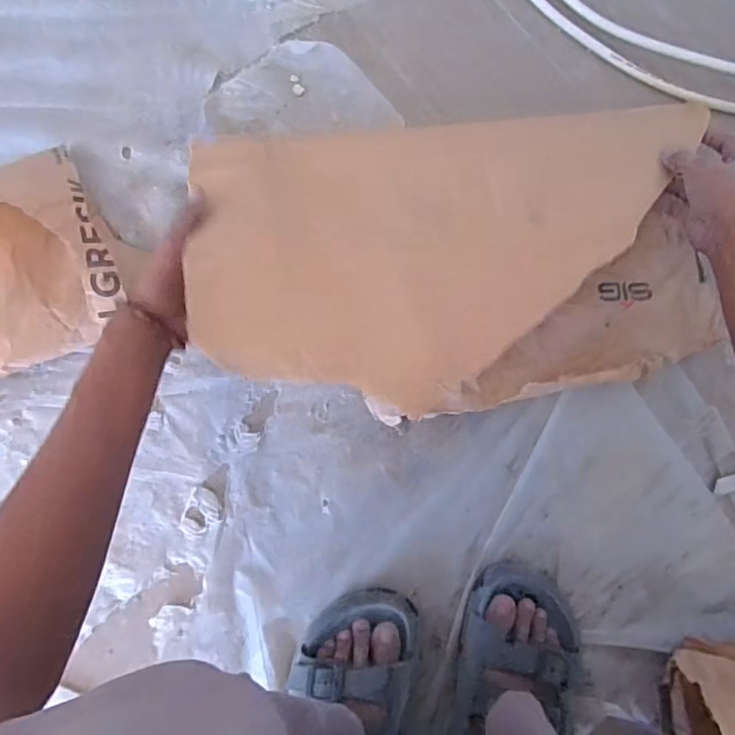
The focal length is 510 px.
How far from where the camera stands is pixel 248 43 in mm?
559

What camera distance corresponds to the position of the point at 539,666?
48.2 centimetres

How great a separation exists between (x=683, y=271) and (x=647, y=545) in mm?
290

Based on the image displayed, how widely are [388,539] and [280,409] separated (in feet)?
0.570

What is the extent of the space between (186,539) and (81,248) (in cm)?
29.9

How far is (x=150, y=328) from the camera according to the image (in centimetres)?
43.2

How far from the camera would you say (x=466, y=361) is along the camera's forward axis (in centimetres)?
41.7

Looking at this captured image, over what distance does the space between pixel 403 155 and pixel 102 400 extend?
333 millimetres

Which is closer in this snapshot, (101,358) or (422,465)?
(101,358)

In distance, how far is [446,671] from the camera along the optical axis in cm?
52.4

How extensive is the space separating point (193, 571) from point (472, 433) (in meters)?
0.310

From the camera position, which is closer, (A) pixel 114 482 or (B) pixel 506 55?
(A) pixel 114 482

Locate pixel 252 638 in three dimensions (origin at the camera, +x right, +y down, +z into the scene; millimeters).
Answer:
(-109, 262, 539)

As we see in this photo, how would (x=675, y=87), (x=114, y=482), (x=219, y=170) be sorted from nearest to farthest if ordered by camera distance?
1. (x=114, y=482)
2. (x=219, y=170)
3. (x=675, y=87)

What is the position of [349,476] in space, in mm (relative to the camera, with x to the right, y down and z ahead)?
(-16, 110, 547)

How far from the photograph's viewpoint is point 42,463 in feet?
1.244

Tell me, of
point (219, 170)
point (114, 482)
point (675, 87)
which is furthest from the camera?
point (675, 87)

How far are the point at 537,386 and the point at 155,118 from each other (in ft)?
1.640

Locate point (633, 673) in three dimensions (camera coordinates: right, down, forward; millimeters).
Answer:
(269, 305, 522)

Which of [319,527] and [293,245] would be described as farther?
[319,527]

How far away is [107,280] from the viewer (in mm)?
511

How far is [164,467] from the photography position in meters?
0.555

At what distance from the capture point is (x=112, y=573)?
21.69 inches
